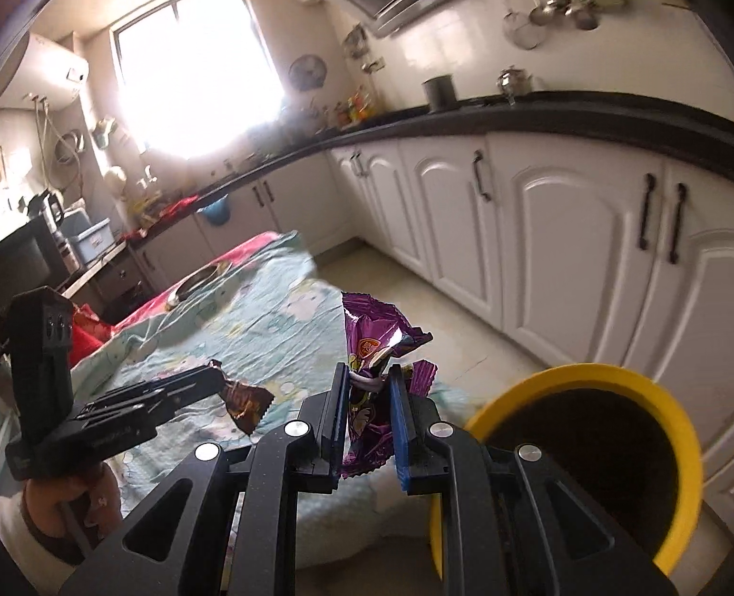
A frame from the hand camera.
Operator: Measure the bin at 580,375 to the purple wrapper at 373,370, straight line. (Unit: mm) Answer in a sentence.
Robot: I'd say 250 millimeters.
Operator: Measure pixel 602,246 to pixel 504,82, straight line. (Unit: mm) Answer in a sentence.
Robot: I'd say 721 millimeters.
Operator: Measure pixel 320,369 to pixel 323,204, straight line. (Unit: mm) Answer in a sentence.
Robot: I'd say 1520 millimeters.
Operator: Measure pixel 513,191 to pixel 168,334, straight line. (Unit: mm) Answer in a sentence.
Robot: I'd say 759 millimeters.
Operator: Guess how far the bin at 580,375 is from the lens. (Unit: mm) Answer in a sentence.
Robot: The camera is 234 millimeters from the bin at 580,375.
